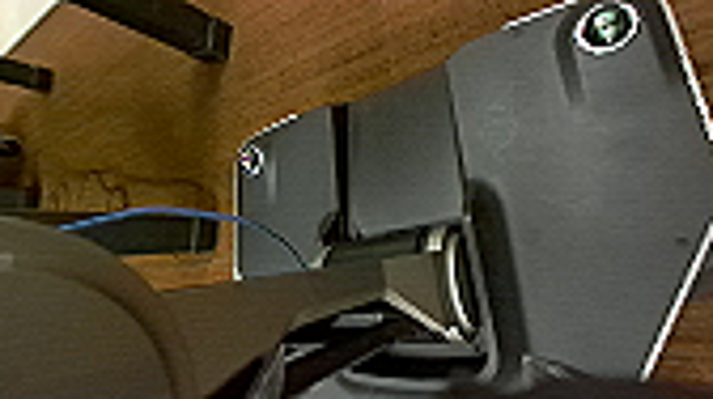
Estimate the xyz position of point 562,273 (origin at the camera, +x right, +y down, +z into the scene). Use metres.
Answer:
(0.220, 0.080, 0.409)

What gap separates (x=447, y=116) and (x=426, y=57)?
23.6cm

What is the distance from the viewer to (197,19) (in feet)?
3.410

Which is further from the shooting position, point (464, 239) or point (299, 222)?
point (299, 222)

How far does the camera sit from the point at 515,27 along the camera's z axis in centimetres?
47.2

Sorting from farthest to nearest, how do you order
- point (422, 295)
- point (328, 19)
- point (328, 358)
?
point (328, 19) → point (422, 295) → point (328, 358)

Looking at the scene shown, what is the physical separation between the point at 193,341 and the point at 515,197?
38.2 cm

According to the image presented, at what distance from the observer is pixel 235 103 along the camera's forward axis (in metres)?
1.017

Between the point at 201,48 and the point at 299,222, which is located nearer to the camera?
the point at 299,222

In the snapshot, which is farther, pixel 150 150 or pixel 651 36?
pixel 150 150

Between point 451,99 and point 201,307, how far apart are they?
42.5 cm

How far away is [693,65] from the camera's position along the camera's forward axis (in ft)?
1.535

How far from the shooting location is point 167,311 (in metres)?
0.140

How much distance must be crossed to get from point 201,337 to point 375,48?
76.5 cm

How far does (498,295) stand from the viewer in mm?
431

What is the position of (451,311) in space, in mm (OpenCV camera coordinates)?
(95, 112, 379)

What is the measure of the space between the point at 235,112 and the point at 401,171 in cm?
62.2

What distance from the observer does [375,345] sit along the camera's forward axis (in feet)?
1.010

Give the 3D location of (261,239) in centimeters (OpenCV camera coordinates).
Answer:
(-16.2, 7.0, 65.9)

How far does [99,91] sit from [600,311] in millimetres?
1553

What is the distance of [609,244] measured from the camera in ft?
1.293

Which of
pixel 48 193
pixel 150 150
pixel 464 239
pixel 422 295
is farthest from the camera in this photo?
pixel 48 193

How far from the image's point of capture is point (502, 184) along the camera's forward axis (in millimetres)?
451
